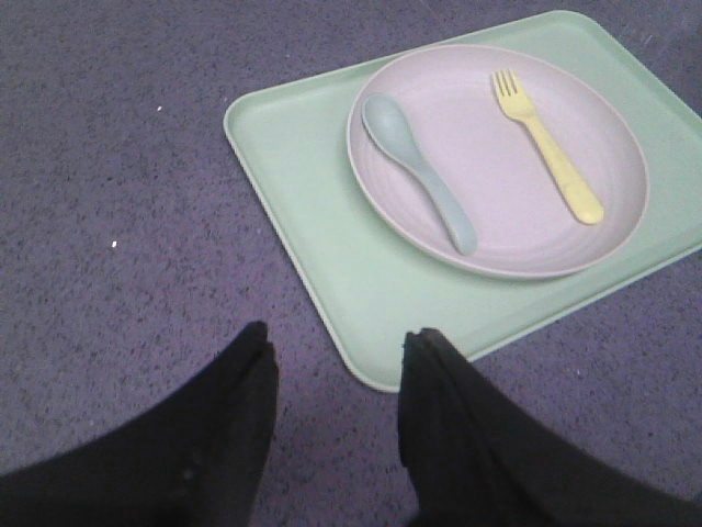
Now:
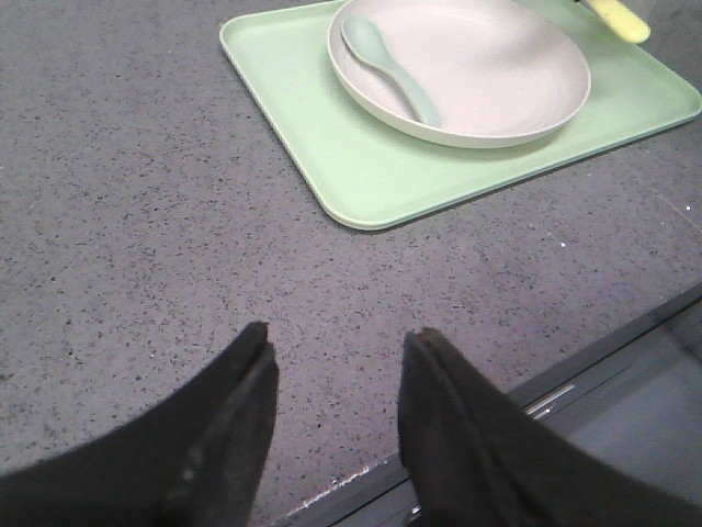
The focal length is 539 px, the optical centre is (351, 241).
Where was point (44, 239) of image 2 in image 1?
[30, 420]
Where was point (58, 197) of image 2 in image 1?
[45, 357]
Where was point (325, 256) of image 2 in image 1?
[347, 425]
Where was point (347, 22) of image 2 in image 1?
[369, 105]
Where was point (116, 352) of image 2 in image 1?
out of view
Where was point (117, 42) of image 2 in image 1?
[108, 129]
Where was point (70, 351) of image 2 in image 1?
out of view
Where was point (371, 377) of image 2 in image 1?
out of view
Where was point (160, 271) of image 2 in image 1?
hidden
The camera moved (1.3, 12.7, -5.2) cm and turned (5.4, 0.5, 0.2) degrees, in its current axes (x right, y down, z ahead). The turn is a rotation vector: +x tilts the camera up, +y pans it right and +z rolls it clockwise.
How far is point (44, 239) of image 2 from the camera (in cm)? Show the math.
In image 1: (30, 420)
Lens distortion: small
Without the rotation = (30, 420) rotated by (-5.4, -0.5, -0.2) degrees = (12, 481)
Parallax in y = 481 − 239 = 242 px
Pixels from centre = 481 − 241 = 240 px
Depth = (focal length × move down − pixels from centre × move ahead) / parallax = (539 × 12.7 − 240 × (-5.2)) / 242 = (6845.3 − (-1248)) / 242 = 8093.3 / 242 = 33.4 cm
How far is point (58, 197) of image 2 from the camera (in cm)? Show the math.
In image 1: (45, 357)
Lens distortion: small
Without the rotation = (45, 357) rotated by (-5.4, -0.5, -0.2) degrees = (31, 413)
Parallax in y = 413 − 197 = 216 px
Pixels from centre = 413 − 241 = 172 px
Depth = (focal length × move down − pixels from centre × move ahead) / parallax = (539 × 12.7 − 172 × (-5.2)) / 216 = (6845.3 − (-894.4)) / 216 = 7739.7 / 216 = 35.8 cm
